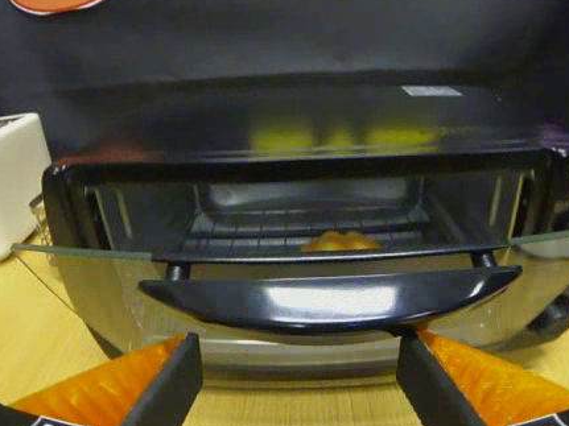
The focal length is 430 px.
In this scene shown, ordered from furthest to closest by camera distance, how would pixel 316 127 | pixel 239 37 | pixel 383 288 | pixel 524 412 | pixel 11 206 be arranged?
pixel 239 37
pixel 11 206
pixel 316 127
pixel 383 288
pixel 524 412

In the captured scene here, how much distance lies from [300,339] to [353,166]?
88 millimetres

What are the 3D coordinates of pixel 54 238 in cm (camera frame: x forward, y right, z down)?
(21.0, -12.7, 2.0)

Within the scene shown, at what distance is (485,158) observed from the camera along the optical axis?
175 mm

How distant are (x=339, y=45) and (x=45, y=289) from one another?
0.515 meters

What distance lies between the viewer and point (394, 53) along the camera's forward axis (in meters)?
0.556

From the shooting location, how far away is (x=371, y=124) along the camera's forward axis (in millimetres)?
227

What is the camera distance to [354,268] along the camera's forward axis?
0.131 metres

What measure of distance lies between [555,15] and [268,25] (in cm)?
47.6

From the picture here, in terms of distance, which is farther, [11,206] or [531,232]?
[11,206]

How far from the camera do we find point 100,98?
1.911ft

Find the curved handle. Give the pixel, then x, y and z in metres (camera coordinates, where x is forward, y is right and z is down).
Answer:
(332, 297), at (0.125, 0.014, 0.029)

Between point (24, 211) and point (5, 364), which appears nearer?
point (5, 364)

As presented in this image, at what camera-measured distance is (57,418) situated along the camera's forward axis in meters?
0.086

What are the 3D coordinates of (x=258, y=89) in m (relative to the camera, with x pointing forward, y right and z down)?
(0.579, -0.039, -0.201)

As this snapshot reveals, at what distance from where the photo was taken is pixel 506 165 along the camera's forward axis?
177 millimetres

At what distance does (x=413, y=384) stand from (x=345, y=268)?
5.3 centimetres

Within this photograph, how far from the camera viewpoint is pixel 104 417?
0.302 ft

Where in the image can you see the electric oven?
(325, 228)
